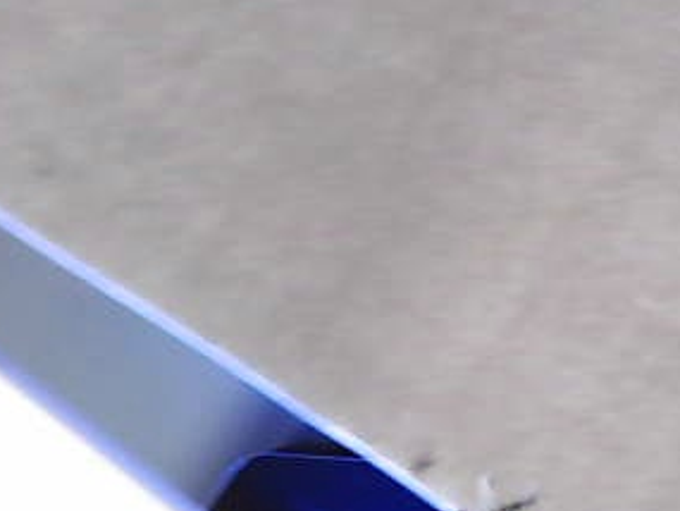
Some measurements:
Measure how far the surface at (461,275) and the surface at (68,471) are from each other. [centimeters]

About 14.7 cm

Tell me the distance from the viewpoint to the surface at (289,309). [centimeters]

About 35.3 cm

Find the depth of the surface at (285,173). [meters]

About 0.367 m

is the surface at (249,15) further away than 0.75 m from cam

No

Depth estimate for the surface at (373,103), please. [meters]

About 0.361 m

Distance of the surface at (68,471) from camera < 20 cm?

No

